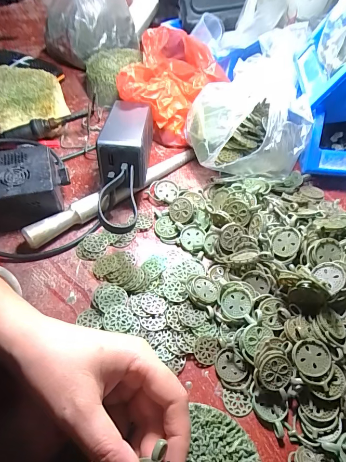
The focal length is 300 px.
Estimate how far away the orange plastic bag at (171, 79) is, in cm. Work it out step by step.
Opposite edges: (209, 48), (154, 135)
Physical size ≈ 14.0 cm
Apparent size = √((209 − 154)² + (135 − 48)²) = 103 px
Distance from the camera = focal length × physical size / apparent size = 300 × 14.0 / 103 = 40.8 cm
